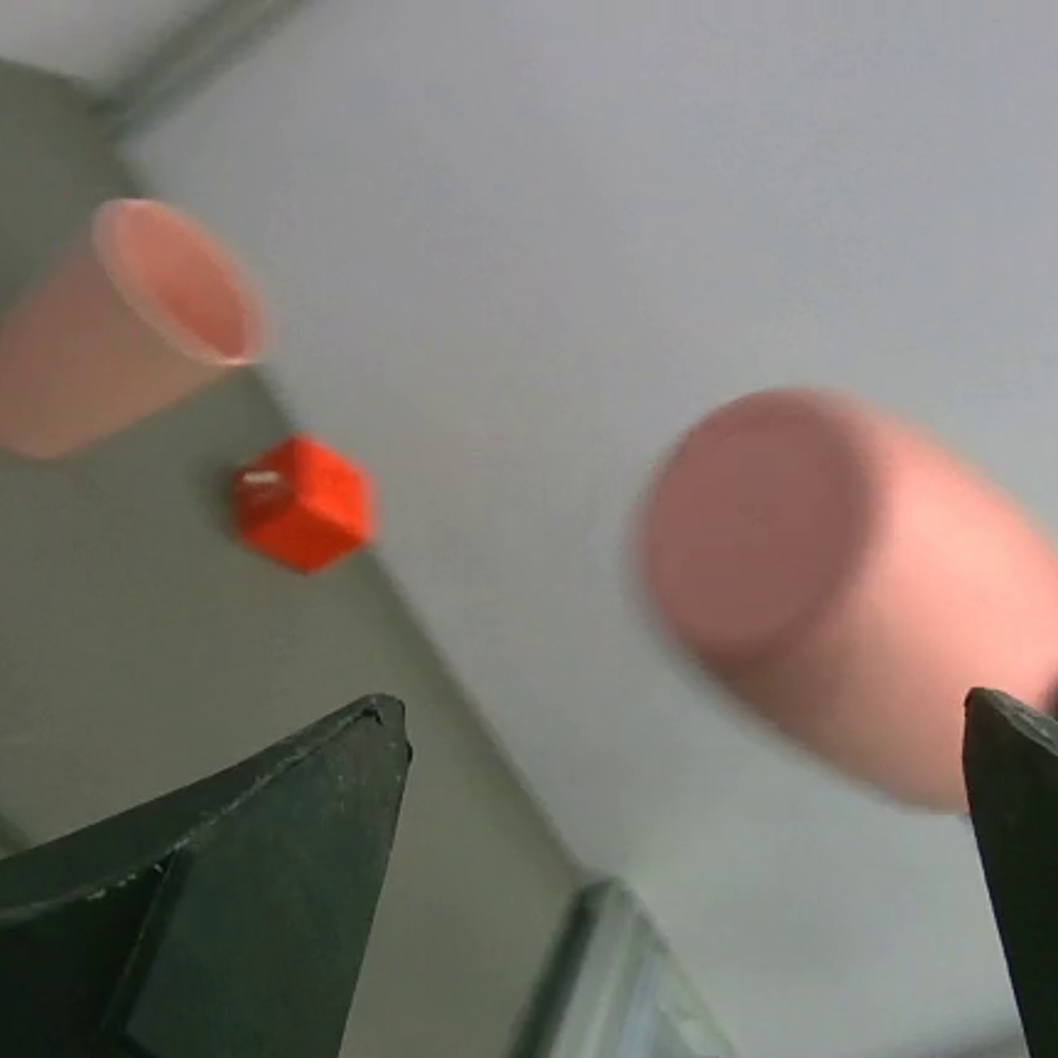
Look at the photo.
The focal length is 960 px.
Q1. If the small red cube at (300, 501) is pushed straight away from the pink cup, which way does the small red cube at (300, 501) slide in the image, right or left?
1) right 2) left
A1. 2

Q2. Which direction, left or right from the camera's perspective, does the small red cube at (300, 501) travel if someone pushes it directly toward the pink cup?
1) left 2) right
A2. 2

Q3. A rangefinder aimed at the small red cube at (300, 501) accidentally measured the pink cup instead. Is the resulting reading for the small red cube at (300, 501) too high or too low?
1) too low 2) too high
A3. 1

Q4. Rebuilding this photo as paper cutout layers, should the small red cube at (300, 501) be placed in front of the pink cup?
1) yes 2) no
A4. 2

